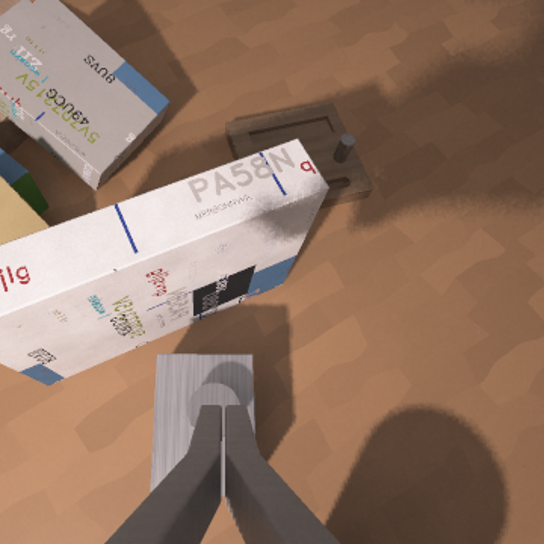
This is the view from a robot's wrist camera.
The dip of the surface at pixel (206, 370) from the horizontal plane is 0°.
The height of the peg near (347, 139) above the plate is 2 centimeters.
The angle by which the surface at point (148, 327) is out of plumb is 0°.
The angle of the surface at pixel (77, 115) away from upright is 68°.
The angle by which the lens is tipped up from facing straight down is 24°.
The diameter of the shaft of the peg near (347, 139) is 1 centimeter.
